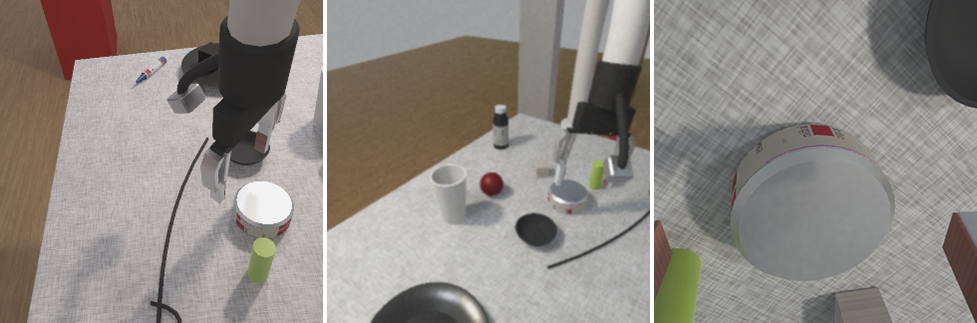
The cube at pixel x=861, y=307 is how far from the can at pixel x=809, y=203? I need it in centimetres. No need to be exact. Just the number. 12
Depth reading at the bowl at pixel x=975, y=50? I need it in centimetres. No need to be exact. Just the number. 17
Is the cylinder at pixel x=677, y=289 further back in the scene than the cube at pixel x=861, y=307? No.
